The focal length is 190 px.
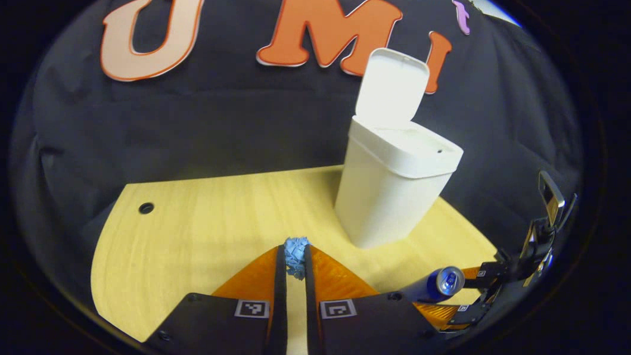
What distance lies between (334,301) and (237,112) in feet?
1.434

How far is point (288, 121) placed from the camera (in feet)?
1.518

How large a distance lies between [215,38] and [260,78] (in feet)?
0.491

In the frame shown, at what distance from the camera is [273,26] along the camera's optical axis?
267mm

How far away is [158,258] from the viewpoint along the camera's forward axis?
24.6 cm

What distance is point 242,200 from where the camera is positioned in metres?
0.446

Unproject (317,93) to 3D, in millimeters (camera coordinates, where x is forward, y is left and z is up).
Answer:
(435, -11, 236)

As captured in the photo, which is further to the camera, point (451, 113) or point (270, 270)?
point (451, 113)

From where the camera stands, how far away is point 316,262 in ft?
0.385

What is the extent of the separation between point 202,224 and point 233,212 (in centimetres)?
8.0

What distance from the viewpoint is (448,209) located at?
1.753ft

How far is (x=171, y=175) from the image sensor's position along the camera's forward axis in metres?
0.423

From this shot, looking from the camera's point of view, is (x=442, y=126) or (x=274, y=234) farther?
(x=442, y=126)

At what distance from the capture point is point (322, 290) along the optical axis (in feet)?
0.279

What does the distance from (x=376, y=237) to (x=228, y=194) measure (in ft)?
1.210

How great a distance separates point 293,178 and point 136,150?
0.459 metres

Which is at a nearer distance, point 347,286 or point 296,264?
point 347,286

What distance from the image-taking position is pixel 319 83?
415 mm

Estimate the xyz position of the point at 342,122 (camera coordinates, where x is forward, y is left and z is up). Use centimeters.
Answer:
(53.5, -8.3, 18.0)

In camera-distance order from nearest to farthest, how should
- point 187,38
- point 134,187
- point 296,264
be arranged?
point 296,264
point 187,38
point 134,187

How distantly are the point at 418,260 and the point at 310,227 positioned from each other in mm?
272

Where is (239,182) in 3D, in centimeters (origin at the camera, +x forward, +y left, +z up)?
(50.1, 21.2, -1.8)

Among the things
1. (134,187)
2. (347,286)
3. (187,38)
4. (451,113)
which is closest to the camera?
(347,286)
